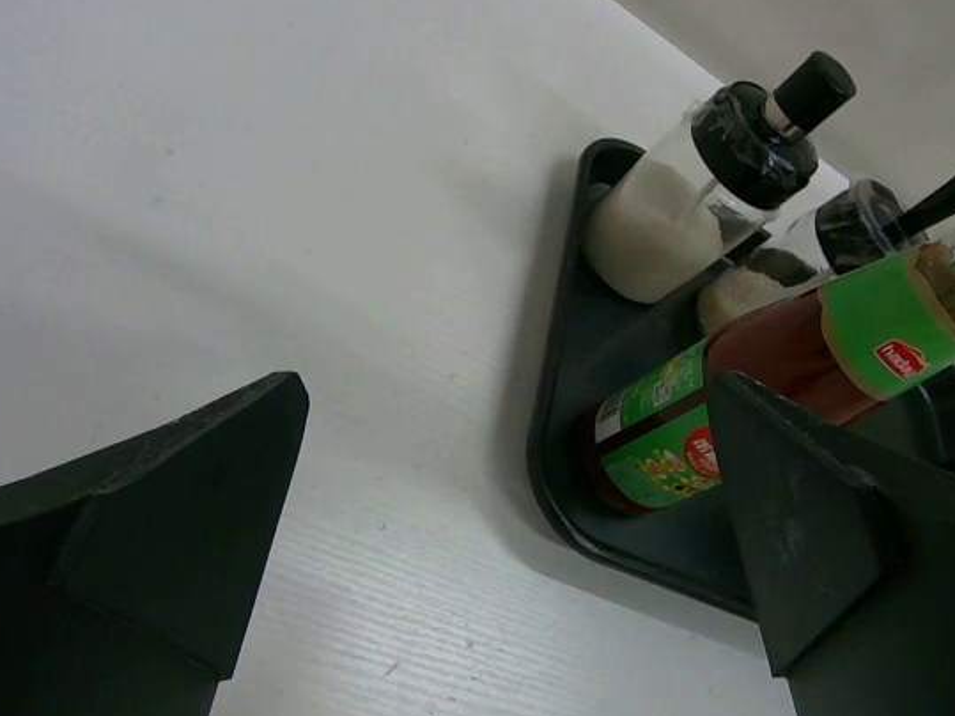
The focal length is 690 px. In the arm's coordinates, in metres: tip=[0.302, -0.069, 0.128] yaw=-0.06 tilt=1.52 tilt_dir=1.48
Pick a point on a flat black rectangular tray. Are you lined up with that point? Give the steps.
Flat black rectangular tray: at (566, 410)
Going straight down, the gripper lands at: (321, 533)
Gap right in the picture ≈ 0.099 m
Gap up in the picture ≈ 0.071 m
Picture right, in the arm's axes = (cos(yaw), sin(yaw)) = (cos(-0.06), sin(-0.06)) = (0.998, -0.060)
Picture up, in the arm's axes = (-sin(yaw), cos(yaw)) = (0.060, 0.998)
Move = gap right × picture right + gap up × picture up = 0.099 × (0.998, -0.060) + 0.071 × (0.060, 0.998) = (0.103, 0.065) m
New position = tip + move = (0.302, -0.069) + (0.103, 0.065) = (0.405, -0.004) m
Length of the move = √(0.103² + 0.065²) = 0.122 m
Lined up (within 0.02 m)? 0.122 ≥ 0.02, so no
